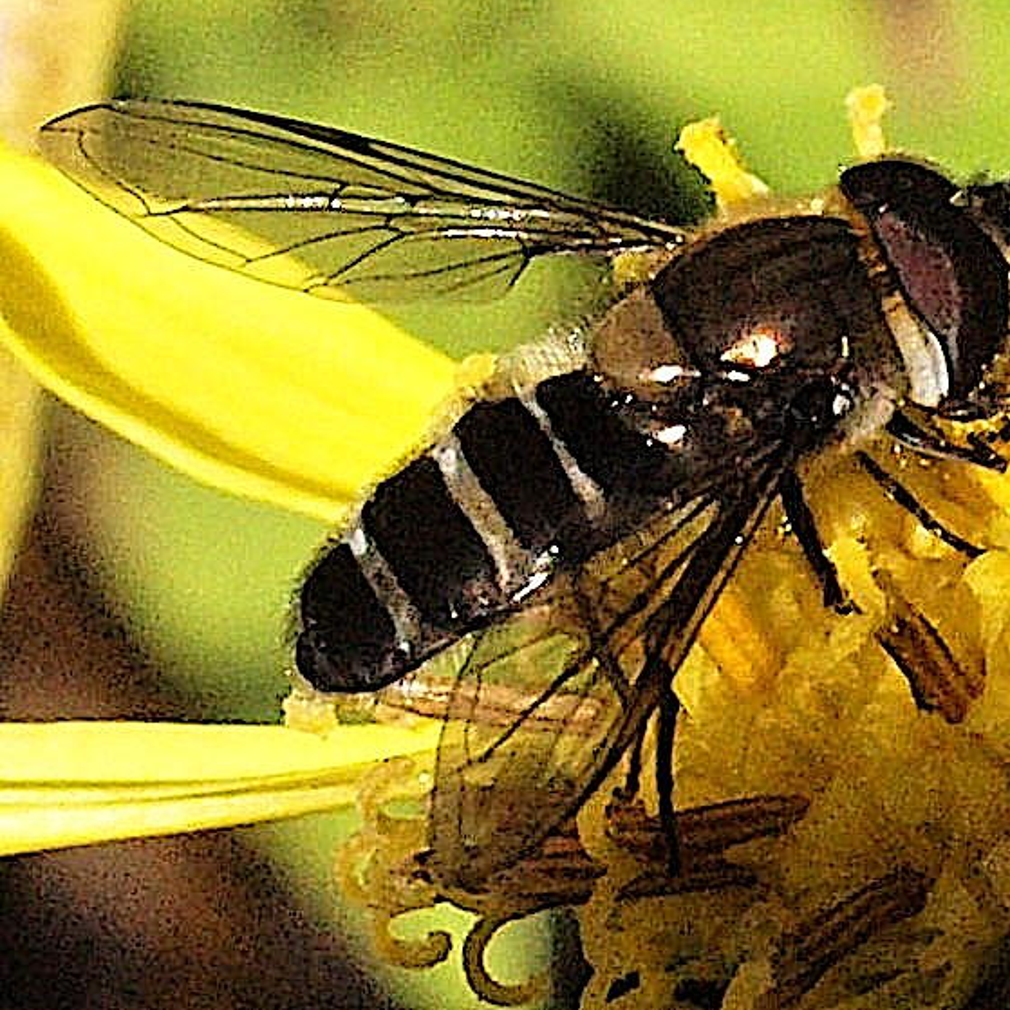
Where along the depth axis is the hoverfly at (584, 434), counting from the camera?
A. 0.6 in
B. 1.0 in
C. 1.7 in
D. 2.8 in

C

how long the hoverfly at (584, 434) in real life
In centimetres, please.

1.0 cm

